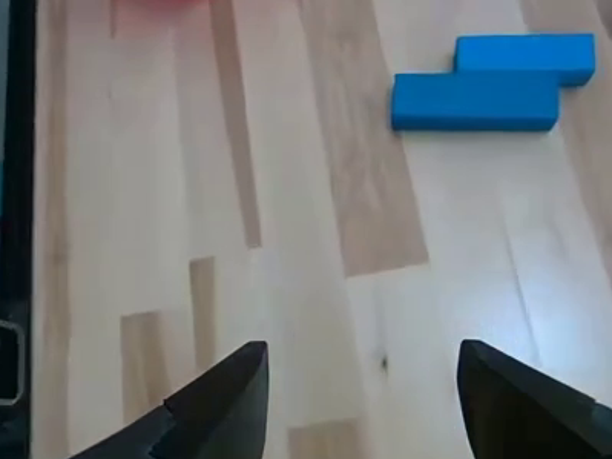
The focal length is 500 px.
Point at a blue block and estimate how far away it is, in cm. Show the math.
Pixel: (560, 54)
Edge pixels: (454, 59), (594, 59)
Size in the image = 594 - 454 = 140 px
True size ≈ 7.5 cm
Depth = focal length · true size / size in the image = 500 · 7.5 / 140 = 26.8 cm
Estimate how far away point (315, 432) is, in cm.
25.3
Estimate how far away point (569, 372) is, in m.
0.245
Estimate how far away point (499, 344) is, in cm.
25.3
